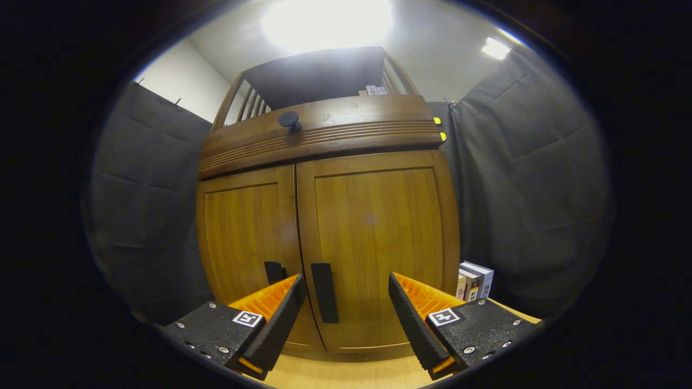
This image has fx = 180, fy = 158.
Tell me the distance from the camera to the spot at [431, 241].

25.1 cm.

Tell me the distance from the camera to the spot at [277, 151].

29.3 cm.

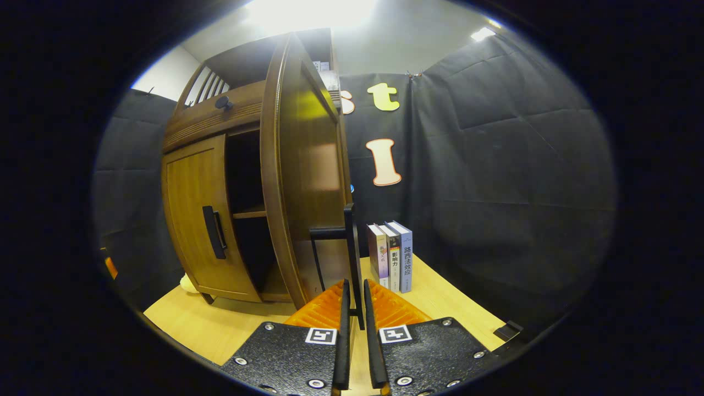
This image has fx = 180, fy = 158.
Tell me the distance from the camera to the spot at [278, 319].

38.2 cm.

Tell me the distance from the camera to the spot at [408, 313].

7.9 cm.

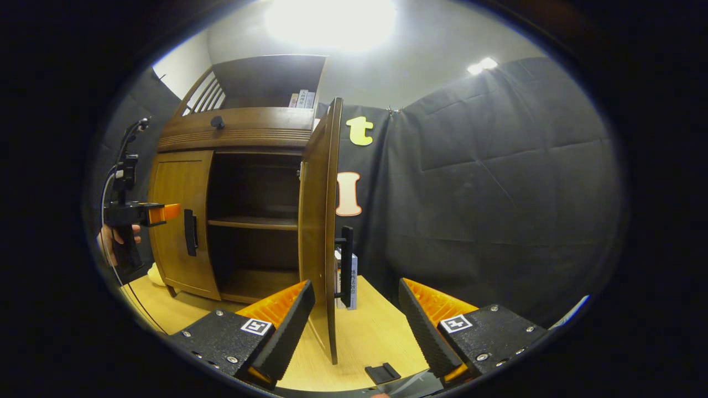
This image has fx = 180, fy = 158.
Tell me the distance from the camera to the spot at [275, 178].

69.1 cm.

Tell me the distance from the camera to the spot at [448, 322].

6.0 cm.

